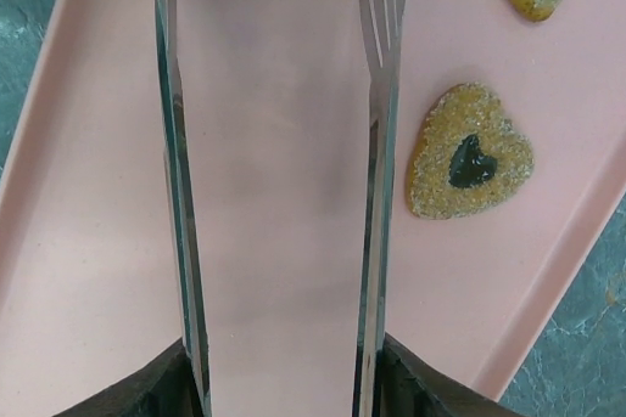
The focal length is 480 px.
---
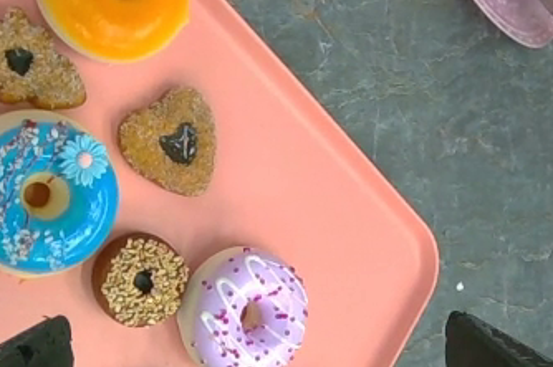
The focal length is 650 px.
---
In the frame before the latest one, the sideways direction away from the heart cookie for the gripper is left.
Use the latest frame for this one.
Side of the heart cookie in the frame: left.
